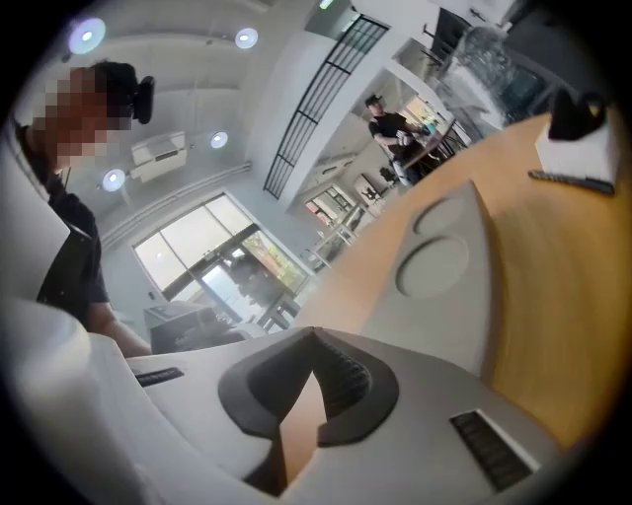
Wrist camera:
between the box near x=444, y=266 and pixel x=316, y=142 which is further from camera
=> pixel x=316, y=142
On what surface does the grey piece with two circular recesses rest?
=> On the wooden tabletop.
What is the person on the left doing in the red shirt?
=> The shirt is not red; it is dark.
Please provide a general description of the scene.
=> The photograph is a tilted fisheye view of a bright indoor space with pale walls, round ceiling lights and large windows. A person in dark clothing, whose face is pixelated, stands at the left, and another person in dark clothing is visible in the background. A wooden table bearing a grey piece with circular recesses occupies the right side, while pale and black parts of the device fill the foreground.
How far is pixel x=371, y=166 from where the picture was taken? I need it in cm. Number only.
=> 723
